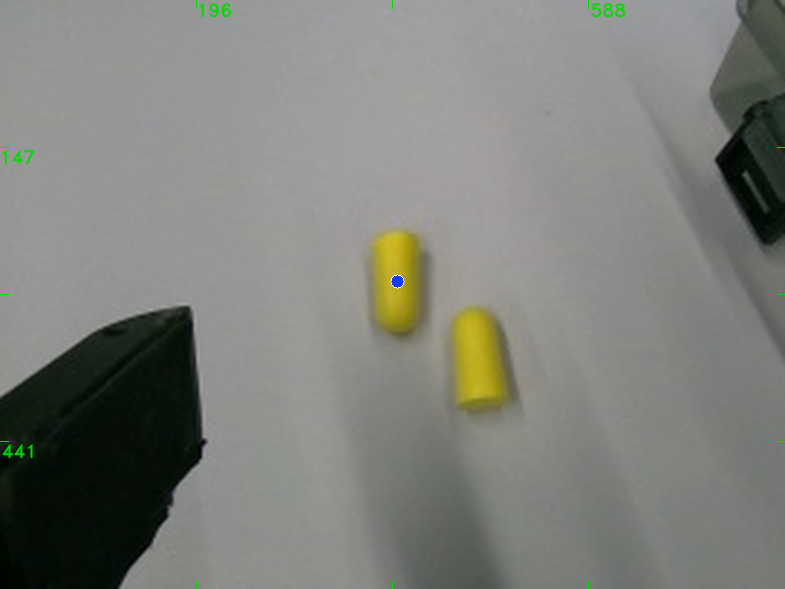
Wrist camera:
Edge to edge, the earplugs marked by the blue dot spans 0.5 inches.
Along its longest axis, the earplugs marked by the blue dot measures 1.0 inches.
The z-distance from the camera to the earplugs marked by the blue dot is 6.1 inches.
